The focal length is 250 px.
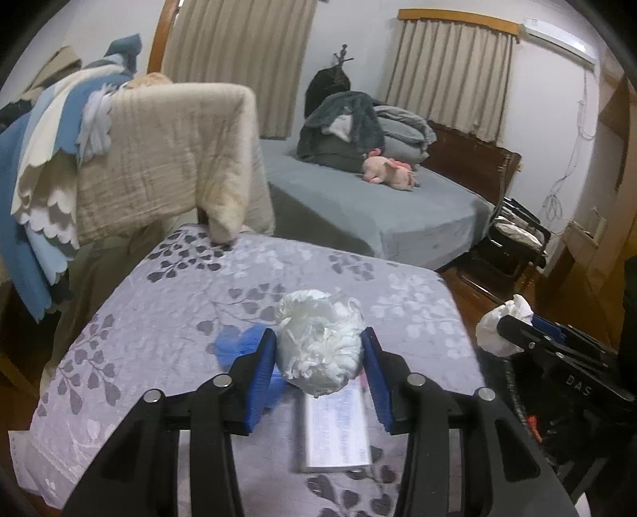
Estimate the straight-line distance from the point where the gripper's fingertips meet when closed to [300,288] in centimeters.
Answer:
24.9

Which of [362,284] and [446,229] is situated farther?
[446,229]

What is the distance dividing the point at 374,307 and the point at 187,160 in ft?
1.410

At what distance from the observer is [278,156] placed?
138.9 cm

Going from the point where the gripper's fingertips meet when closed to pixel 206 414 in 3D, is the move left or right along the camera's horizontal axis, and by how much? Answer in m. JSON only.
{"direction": "left", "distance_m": 0.033}

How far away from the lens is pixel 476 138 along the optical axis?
5.802 ft

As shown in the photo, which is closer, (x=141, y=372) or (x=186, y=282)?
(x=141, y=372)

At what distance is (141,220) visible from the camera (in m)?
0.374

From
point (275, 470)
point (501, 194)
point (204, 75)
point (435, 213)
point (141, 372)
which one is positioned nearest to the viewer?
point (275, 470)

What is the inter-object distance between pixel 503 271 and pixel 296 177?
187.9 centimetres

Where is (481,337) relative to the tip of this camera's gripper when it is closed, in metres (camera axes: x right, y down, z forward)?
(0.142, 0.023, 0.043)

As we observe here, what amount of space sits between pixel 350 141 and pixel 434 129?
1526mm

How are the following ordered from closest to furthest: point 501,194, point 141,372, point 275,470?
1. point 275,470
2. point 141,372
3. point 501,194

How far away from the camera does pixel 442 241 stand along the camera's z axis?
1107 millimetres

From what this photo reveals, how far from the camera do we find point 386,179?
47.70 inches

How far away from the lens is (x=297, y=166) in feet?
3.984

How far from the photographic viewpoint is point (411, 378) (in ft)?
0.244

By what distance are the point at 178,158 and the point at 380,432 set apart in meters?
0.524

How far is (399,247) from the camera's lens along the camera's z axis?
0.828 metres

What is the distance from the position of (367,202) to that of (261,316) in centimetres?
70.1

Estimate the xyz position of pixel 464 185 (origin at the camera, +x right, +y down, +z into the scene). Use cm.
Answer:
(145.4, -85.9, 201.0)

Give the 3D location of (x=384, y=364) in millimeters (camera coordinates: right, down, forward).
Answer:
(25, 36, 86)

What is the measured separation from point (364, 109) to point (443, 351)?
1.416m

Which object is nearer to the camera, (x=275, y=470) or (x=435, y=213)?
(x=275, y=470)

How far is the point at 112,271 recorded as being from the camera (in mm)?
942

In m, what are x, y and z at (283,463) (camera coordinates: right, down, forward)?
(-0.032, 0.178, 0.172)

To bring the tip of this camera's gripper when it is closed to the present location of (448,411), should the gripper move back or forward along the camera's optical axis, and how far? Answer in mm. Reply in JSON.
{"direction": "back", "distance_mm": 69}
